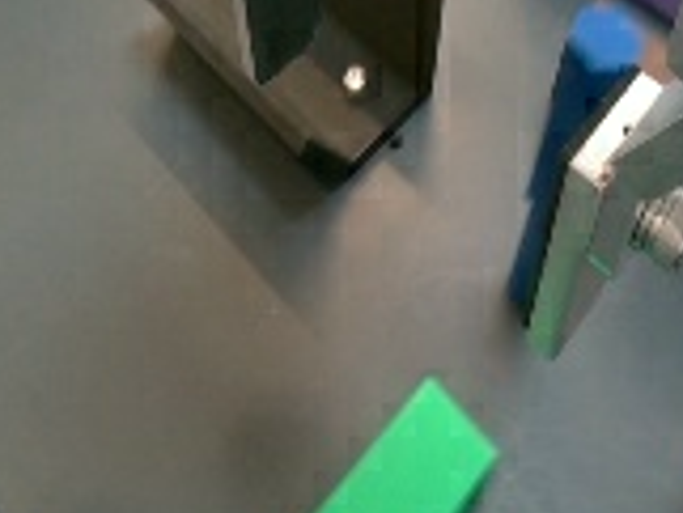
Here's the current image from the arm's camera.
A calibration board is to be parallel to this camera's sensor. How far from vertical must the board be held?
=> 53°.
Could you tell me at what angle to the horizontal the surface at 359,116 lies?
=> 2°.
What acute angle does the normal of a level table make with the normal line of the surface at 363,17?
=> 87°.
